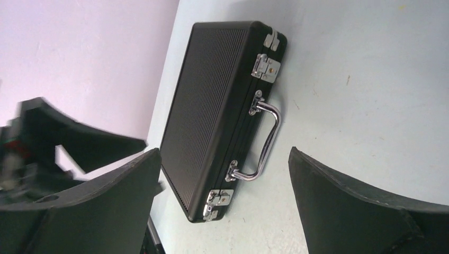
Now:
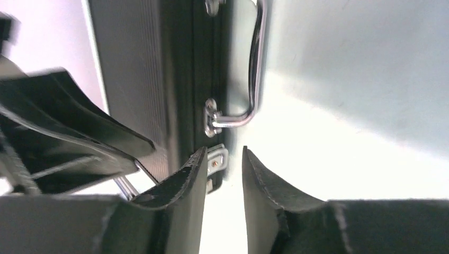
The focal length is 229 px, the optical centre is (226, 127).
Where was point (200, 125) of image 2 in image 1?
[223, 173]
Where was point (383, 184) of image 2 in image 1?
hidden
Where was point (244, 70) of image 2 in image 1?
[259, 149]
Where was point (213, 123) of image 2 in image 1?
[232, 174]
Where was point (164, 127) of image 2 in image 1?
[202, 167]
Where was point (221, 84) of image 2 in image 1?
[243, 152]
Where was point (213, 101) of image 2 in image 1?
[236, 161]
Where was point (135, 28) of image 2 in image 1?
[206, 106]
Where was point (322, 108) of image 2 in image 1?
hidden
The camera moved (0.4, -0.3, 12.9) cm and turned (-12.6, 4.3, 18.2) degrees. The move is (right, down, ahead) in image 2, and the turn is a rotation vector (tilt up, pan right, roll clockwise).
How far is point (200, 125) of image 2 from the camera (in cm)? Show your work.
In image 1: (223, 173)
Lens distortion: small
With the camera's turn undone = (223, 173) rotated by (12.6, -4.3, -18.2) degrees = (213, 124)
Parallax in x = 213 − 200 = 13 px
Pixels from centre = 213 − 226 = -13 px
Depth = (focal length × move right − pixels from centre × move ahead) / parallax = (229 × 0.4 − (-13) × 12.9) / 13 = (91.6 − (-167.7)) / 13 = 259.3 / 13 = 19.9 cm
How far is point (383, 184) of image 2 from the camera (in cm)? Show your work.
In image 1: hidden, so can't triangulate
Depth by eye ≈ 13.8 cm
